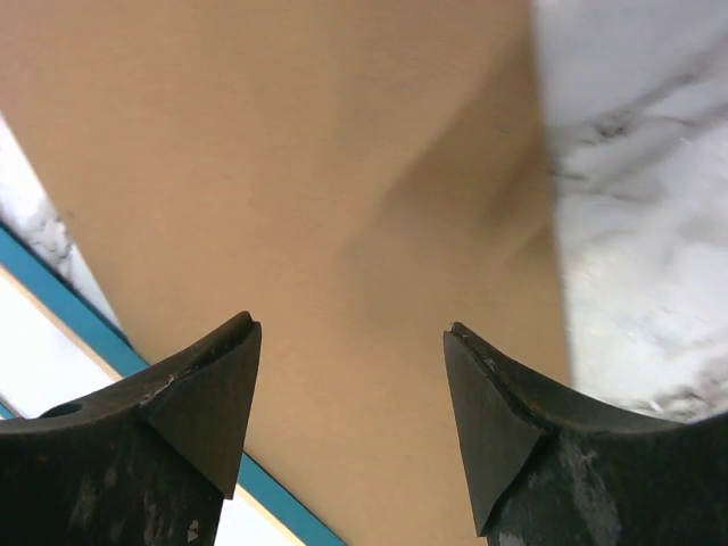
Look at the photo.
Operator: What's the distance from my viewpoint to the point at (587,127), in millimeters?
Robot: 144 mm
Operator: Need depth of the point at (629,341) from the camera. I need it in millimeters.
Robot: 172 mm
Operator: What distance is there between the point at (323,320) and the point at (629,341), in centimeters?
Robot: 14.1 cm
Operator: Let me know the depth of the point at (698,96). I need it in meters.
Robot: 0.129 m
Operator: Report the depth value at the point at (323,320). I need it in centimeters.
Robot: 23.6 cm
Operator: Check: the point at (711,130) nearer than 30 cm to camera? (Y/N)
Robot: Y
